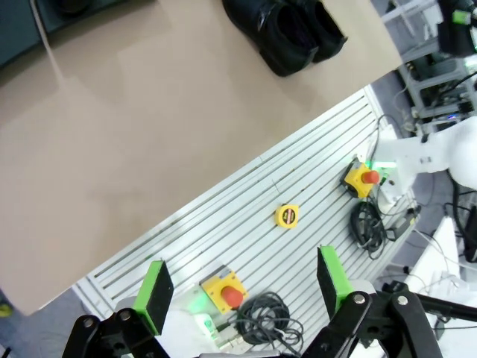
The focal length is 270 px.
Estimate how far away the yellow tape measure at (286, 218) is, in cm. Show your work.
True span ≈ 5.7 cm
Opposite edges: (286, 204), (286, 227)
Span in the image = 227 − 204 = 23 px
Depth = focal length × true span / span in the image = 270 × 5.7 / 23 = 66.9 cm
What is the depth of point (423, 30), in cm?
246.0
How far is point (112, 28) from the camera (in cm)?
38.8
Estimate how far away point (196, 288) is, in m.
0.579
